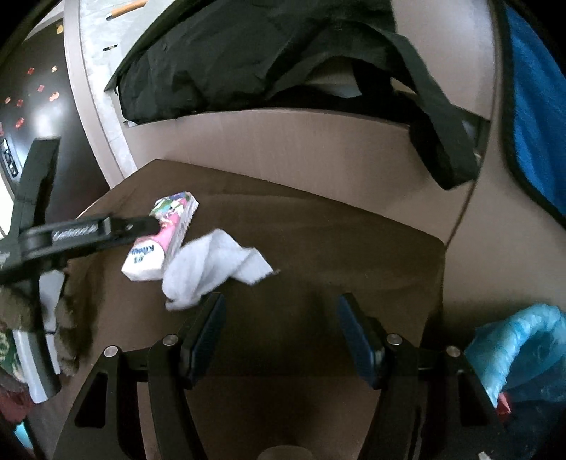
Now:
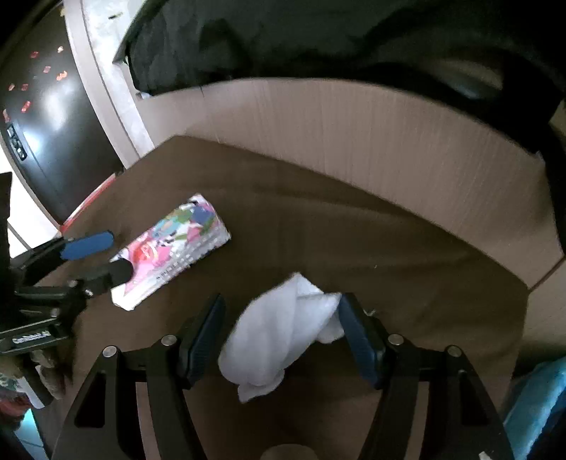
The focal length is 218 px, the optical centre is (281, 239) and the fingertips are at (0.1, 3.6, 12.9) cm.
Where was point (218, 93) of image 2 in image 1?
[187, 124]
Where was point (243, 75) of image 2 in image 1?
[202, 111]
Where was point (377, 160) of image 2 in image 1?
[292, 162]
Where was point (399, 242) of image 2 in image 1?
[306, 214]
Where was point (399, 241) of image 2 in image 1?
[306, 213]
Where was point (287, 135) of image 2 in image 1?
[234, 153]
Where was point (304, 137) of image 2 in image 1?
[244, 153]
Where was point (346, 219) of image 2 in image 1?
[269, 204]
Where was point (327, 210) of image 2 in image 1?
[256, 200]
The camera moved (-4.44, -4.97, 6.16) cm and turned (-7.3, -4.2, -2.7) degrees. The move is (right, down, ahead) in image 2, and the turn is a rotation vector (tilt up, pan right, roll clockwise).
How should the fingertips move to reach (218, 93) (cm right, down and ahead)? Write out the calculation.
In image 1: (187, 124)
Lens distortion: too large to triangulate
Depth by eye: about 22.1 cm
Right of the camera: about -7.9 cm
Down from the camera: about -18.3 cm
Offset = (right, down, depth) - fingertips = (-7.9, -18.3, 22.1) - (0.1, 3.6, 12.9) = (-8.0, -21.9, 9.2) cm
Is that point where the fingertips would close? no
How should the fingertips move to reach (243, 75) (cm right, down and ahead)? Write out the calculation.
In image 1: (202, 111)
Lens distortion: too large to triangulate
Depth by eye: about 17.5 cm
Right of the camera: about -3.8 cm
Down from the camera: about -16.8 cm
Offset = (right, down, depth) - fingertips = (-3.8, -16.8, 17.5) - (0.1, 3.6, 12.9) = (-3.9, -20.4, 4.6) cm
Is that point where the fingertips would close? no
